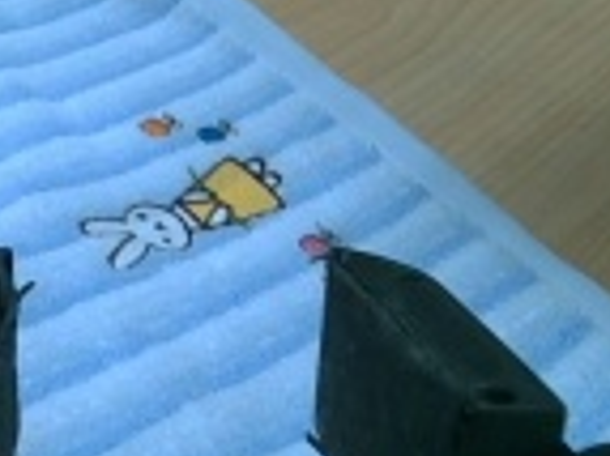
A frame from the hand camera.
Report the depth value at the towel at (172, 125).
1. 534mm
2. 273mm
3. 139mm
2
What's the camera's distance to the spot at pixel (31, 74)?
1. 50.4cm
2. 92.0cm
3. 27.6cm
3
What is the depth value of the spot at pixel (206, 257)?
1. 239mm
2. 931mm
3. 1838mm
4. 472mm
1
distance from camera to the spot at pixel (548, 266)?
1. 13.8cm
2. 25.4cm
2
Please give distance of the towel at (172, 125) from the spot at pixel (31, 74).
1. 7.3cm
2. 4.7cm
2
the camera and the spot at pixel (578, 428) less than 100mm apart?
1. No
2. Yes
1
